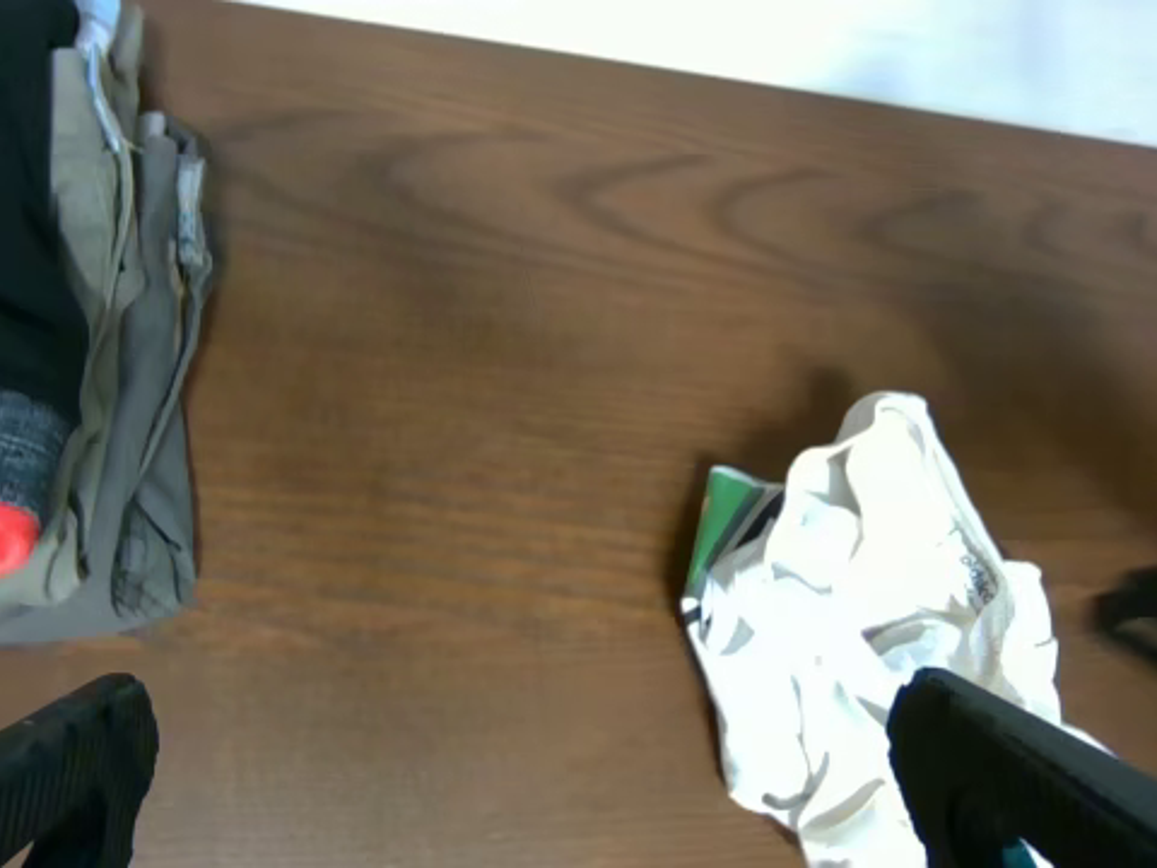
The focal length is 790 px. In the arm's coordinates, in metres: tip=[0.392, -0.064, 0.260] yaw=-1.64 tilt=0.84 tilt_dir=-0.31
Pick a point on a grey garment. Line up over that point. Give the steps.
Grey garment: at (131, 591)
Going straight down, the gripper lands at: (362, 717)
Gap right in the picture ≈ -0.097 m
Gap up in the picture ≈ 0.046 m
Picture right, in the arm's axes = (cos(yaw), sin(yaw)) = (cos(-1.64), sin(-1.64)) = (-0.069, -0.998)
Picture up, in the arm's axes = (-sin(yaw), cos(yaw)) = (0.998, -0.069)
Move = gap right × picture right + gap up × picture up = -0.097 × (-0.069, -0.998) + 0.046 × (0.998, -0.069) = (0.053, 0.094) m
Target = tip + move = (0.392, -0.064) + (0.053, 0.094) = (0.445, 0.030) m
Distance to move = √(0.053² + 0.094²) = 0.108 m
Lined up before moving (within 0.02 m)? 0.108 ≥ 0.02, so no
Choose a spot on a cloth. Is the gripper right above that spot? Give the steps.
Cloth: at (854, 587)
Going straight down, the gripper lands at: (362, 717)
Gap right in the picture ≈ 0.214 m
Gap up in the picture ≈ 0.057 m
Picture right, in the arm's axes = (cos(yaw), sin(yaw)) = (cos(-1.64), sin(-1.64)) = (-0.069, -0.998)
Picture up, in the arm's axes = (-sin(yaw), cos(yaw)) = (0.998, -0.069)
Move = gap right × picture right + gap up × picture up = 0.214 × (-0.069, -0.998) + 0.057 × (0.998, -0.069) = (0.042, -0.218) m
Target = tip + move = (0.392, -0.064) + (0.042, -0.218) = (0.434, -0.282) m
Distance to move = √(0.042² + (-0.218)²) = 0.222 m
Lined up (within 0.02 m)? 0.222 ≥ 0.02, so no
